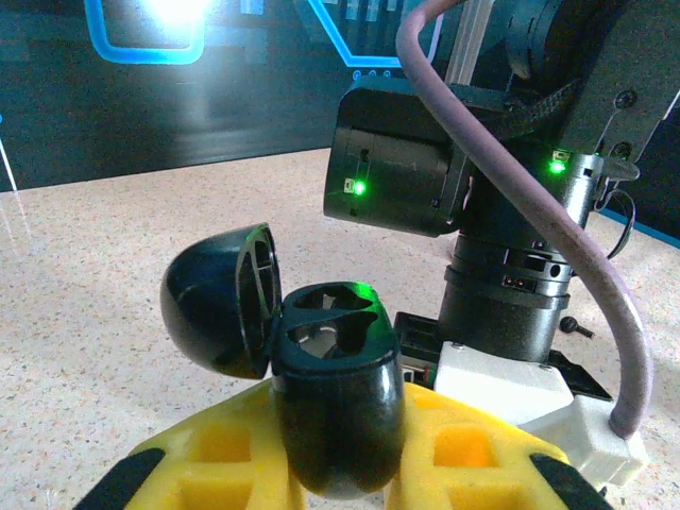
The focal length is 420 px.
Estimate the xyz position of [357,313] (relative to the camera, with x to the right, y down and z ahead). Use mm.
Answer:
(3, 12, 81)

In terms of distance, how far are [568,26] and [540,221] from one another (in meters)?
0.090

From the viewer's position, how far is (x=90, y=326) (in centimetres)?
33.0

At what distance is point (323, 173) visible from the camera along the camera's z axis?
654mm

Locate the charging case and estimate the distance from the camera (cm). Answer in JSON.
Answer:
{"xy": [329, 404], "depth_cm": 5.7}

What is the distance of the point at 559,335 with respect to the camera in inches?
15.72

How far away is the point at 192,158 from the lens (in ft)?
2.007

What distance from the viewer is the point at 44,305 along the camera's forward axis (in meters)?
0.342

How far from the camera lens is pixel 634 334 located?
10.4cm

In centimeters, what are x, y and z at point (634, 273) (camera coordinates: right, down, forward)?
(37.6, 2.4, 52.1)

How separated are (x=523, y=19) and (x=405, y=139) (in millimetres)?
70

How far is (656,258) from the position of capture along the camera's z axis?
22.15 inches

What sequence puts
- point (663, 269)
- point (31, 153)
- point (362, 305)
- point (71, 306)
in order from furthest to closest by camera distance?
point (663, 269) → point (31, 153) → point (71, 306) → point (362, 305)

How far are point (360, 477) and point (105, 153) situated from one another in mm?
590

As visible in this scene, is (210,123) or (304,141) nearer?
(210,123)

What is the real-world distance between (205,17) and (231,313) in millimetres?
585

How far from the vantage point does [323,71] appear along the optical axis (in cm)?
67.9

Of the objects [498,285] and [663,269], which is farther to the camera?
[663,269]
